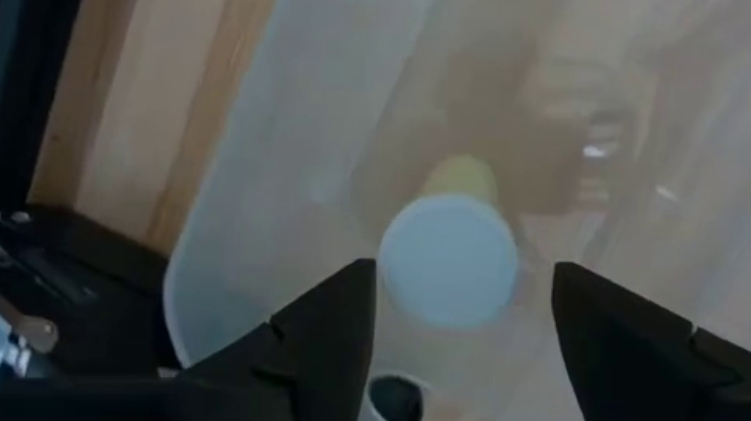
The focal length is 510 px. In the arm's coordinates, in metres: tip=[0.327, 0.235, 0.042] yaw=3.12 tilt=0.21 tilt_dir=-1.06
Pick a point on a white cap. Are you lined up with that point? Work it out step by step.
White cap: pixel (444, 253)
Where the gripper would land: (475, 288)
Gap right in the image ≈ -0.006 m
Gap up in the image ≈ 0.010 m
Image right, in the arm's axes = (cos(yaw), sin(yaw)) = (cos(3.12), sin(3.12)) = (-1.000, 0.022)
Image up, in the arm's axes = (-sin(yaw), cos(yaw)) = (-0.022, -1.000)
Move = gap right * image right + gap up * image up = -0.006 * (-1.000, 0.022) + 0.010 * (-0.022, -1.000) = (0.006, -0.010) m
Goal = tip + move = (0.327, 0.235) + (0.006, -0.010) = (0.333, 0.225) m
Distance to move = sqrt(0.006^2 + (-0.010)^2) = 0.012 m
Lined up (within 0.02 m)? 0.012 < 0.02, so yes
